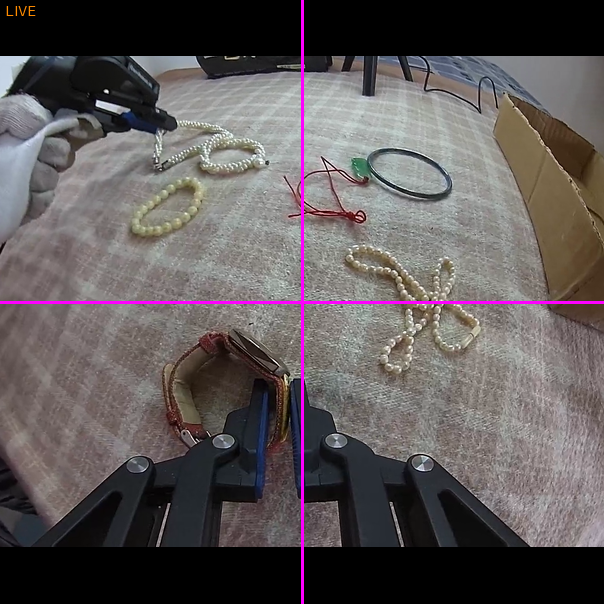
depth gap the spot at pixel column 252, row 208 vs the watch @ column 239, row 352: 63 mm
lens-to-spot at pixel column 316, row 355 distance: 132 mm
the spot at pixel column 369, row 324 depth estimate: 138 mm
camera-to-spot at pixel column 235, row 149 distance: 226 mm
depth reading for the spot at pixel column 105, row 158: 258 mm
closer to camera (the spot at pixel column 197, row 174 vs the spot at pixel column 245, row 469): The spot at pixel column 245, row 469
